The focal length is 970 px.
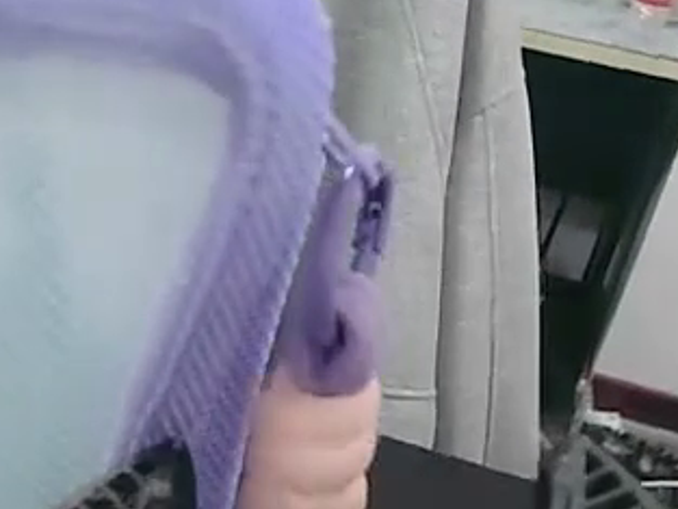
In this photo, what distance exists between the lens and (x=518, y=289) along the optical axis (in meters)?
0.707

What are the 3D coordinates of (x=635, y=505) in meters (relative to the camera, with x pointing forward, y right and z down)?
(0.095, 0.029, 0.024)

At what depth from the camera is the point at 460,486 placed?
0.491 m

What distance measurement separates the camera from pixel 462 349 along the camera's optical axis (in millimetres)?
698

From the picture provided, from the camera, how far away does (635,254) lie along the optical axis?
6.031 ft

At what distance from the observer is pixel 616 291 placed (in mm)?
1882

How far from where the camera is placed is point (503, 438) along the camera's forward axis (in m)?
0.730

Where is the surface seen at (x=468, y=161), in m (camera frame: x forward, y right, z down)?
(0.676, 0.089, -0.063)

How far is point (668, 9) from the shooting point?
179.8 centimetres

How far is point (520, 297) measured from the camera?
70.9 cm

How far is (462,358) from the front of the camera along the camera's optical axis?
69.9 cm
